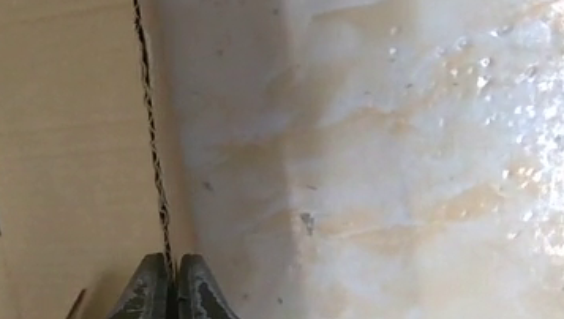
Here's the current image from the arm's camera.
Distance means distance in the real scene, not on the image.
Between the spot at pixel 353,228 and the spot at pixel 30,123, the distance is 0.098 m.
The camera depth at the spot at pixel 353,228 is 0.195 m.
The spot at pixel 30,123 sits 0.194 m from the camera.
